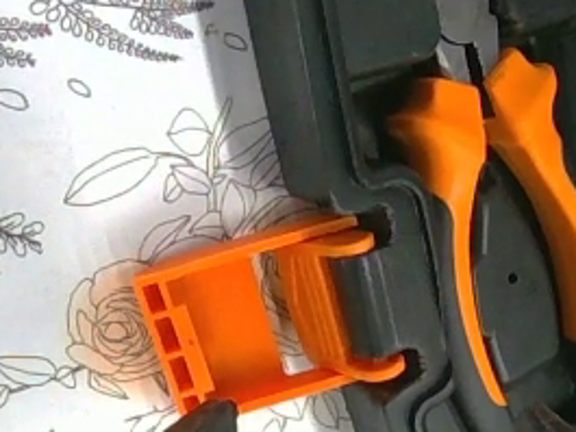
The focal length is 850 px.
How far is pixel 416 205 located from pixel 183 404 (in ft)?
0.210

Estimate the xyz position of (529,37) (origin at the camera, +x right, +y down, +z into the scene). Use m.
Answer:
(0.056, -0.041, 0.195)

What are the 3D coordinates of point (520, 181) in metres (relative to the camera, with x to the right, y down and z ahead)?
(0.055, -0.008, 0.198)

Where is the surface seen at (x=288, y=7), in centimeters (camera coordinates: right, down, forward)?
(0.1, -3.7, 15.7)

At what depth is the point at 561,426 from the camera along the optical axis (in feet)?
0.397

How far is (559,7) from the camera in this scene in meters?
0.192

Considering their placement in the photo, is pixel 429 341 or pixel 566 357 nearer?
pixel 429 341

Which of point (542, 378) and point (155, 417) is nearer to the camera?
point (155, 417)

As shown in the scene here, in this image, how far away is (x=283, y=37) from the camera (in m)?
0.160

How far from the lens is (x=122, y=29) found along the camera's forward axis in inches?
6.95

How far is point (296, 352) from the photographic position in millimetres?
191

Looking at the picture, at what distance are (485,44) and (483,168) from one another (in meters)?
0.028

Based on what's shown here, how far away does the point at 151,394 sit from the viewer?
184 millimetres

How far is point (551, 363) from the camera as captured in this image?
8.31 inches

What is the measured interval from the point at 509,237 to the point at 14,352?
0.112m

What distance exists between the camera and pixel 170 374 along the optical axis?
0.581ft

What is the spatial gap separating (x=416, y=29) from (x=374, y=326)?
0.061 metres

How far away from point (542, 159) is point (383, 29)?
51 millimetres

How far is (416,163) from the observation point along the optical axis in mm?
182
